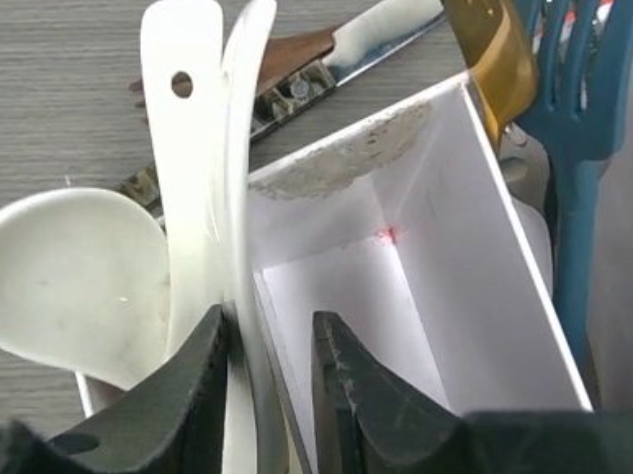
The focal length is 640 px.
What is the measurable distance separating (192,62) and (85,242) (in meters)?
0.05

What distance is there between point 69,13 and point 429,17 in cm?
13.4

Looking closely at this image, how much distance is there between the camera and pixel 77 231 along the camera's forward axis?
0.13m

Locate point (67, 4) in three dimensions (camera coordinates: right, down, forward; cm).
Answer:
(-9.4, -8.8, 23.8)

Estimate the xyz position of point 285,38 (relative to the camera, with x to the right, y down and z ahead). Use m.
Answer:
(-0.012, -0.073, 0.238)

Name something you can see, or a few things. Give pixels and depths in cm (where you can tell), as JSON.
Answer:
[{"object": "white divided box", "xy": [453, 231]}, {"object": "blue fork", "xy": [584, 35]}, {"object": "white ceramic soup spoon", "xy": [205, 165], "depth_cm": 14.3}]

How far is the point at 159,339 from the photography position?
5.78 inches

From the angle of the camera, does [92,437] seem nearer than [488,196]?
Yes

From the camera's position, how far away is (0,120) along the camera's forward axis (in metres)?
0.23

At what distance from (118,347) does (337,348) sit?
2.00 inches

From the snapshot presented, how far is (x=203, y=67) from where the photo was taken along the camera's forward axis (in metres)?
0.14

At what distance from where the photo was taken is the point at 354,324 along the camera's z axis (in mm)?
222

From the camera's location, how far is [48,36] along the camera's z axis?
236 mm

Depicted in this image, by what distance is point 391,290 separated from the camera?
0.734ft

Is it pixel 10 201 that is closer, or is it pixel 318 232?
pixel 318 232

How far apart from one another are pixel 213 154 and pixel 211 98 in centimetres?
1.3

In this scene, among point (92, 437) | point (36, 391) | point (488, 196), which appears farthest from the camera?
point (36, 391)

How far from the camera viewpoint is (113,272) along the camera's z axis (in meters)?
0.13
